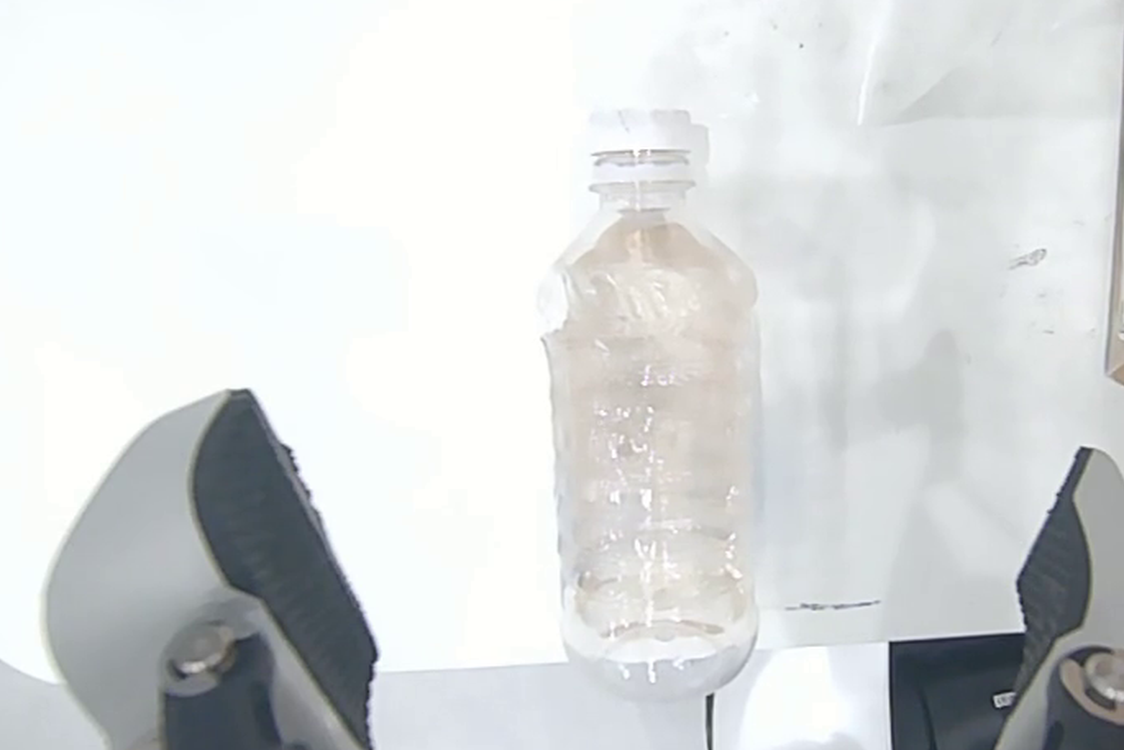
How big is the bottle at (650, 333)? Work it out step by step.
Real span ≈ 18.3 cm
Endpoints: (649, 110), (652, 696)
Span in the image = sqrt((652 - 649)^2 + (696 - 110)^2) = 586 px
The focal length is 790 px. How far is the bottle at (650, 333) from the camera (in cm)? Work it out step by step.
Distance from the camera = focal length * real span / span in the image = 790 * 18.3 / 586 = 24.7 cm
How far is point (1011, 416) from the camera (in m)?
0.289
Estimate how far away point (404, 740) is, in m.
1.053
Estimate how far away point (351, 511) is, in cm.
29.7
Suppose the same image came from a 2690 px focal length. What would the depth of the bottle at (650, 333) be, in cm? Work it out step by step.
Distance from the camera = focal length * real span / span in the image = 2690 * 18.3 / 586 = 84.0 cm
